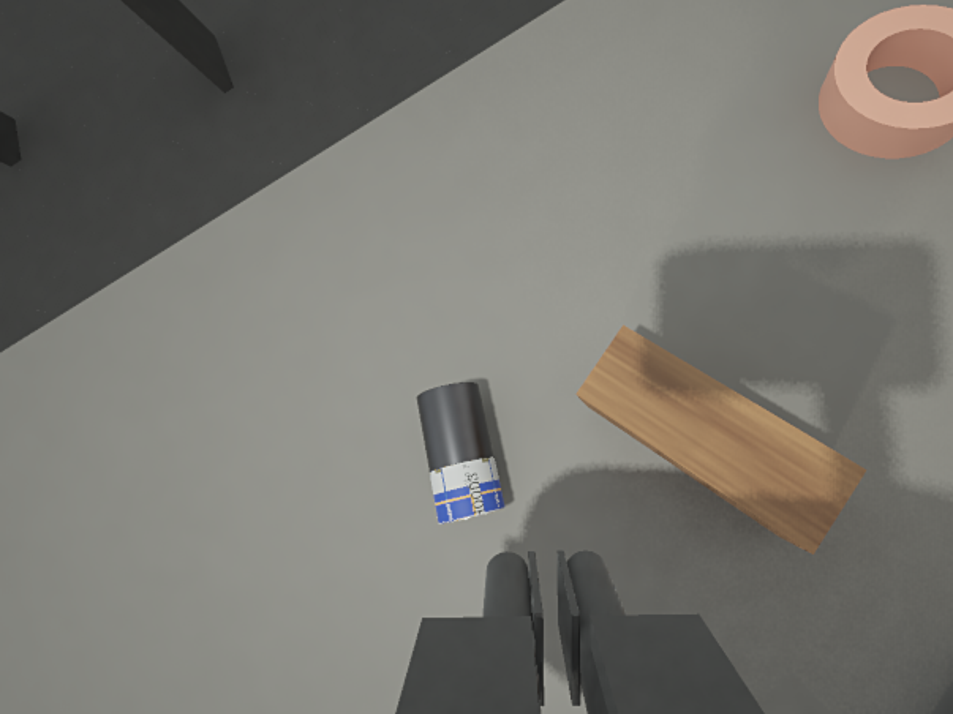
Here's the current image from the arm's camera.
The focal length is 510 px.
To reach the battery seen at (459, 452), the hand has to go left.
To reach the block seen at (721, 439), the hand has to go right.
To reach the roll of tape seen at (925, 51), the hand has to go right.
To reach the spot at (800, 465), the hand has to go right.
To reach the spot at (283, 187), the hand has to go left.
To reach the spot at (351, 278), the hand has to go left.
